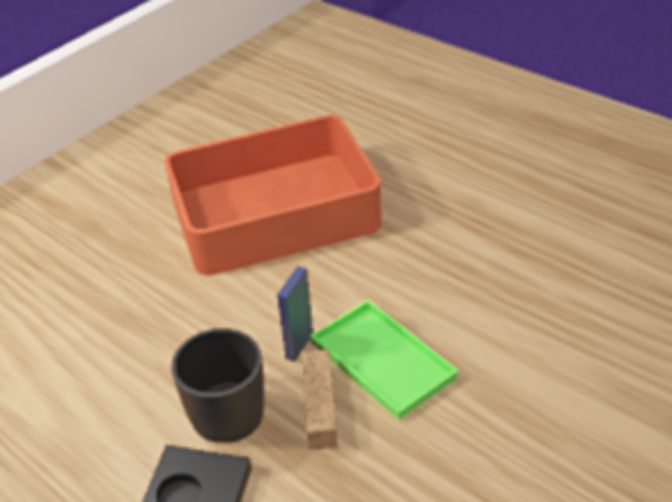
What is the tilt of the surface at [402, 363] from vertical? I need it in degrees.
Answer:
90
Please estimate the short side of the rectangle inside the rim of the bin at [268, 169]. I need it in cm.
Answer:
13.6
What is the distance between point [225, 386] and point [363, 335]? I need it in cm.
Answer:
13.4
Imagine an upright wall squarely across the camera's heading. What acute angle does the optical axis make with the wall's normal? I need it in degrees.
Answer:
41
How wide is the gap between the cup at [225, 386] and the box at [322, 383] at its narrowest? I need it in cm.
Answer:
3.2
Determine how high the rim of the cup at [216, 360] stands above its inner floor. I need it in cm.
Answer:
6.2
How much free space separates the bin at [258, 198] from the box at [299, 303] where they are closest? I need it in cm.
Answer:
10.6
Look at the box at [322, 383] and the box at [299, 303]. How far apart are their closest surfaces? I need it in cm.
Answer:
1.2
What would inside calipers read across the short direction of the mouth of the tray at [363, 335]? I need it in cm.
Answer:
6.4
